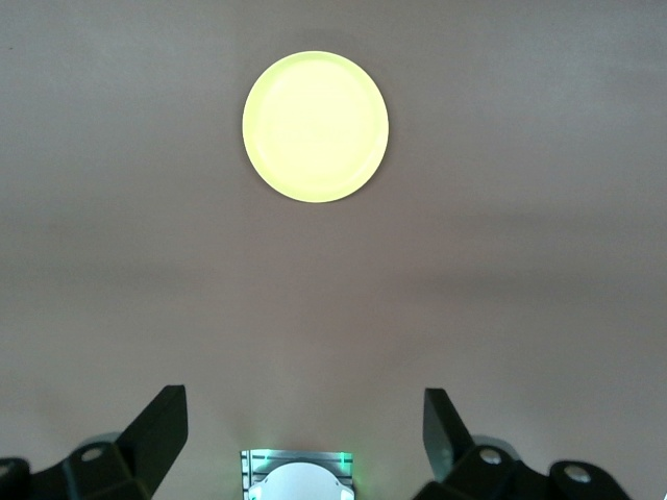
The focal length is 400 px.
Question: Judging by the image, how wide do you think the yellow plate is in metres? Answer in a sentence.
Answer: Edge to edge, the yellow plate spans 0.185 m.

